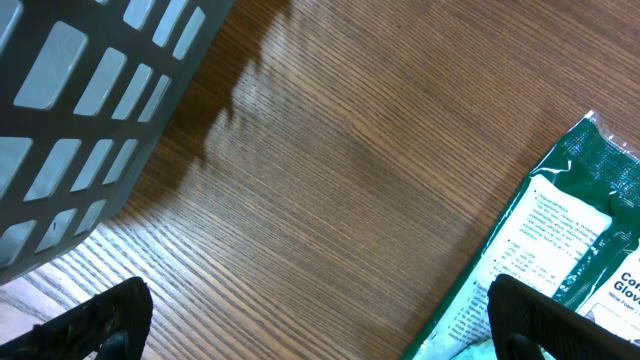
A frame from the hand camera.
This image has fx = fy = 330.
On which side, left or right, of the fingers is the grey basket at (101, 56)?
Left.
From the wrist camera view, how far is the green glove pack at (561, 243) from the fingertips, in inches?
About 7.0in.
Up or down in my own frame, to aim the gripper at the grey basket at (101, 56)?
Up.
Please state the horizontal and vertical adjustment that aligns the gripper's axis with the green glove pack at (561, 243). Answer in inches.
Right 5.8in / down 1.9in.
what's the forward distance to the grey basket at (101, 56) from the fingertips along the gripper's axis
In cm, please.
About 6.2cm.
